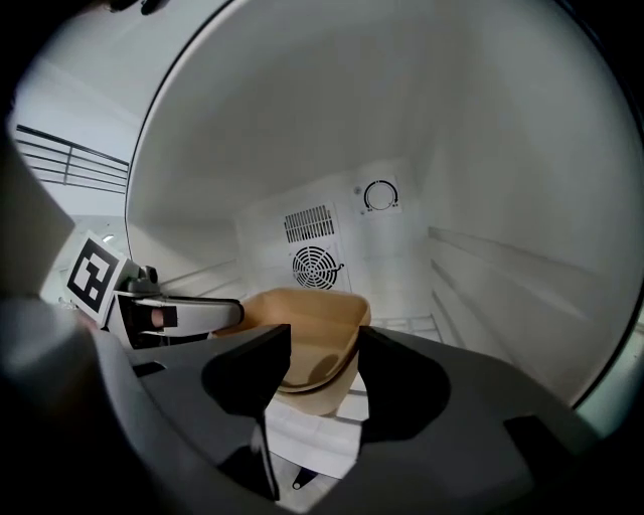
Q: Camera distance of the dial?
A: About 195 millimetres from the camera.
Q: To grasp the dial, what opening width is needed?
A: Roughly 45 millimetres.
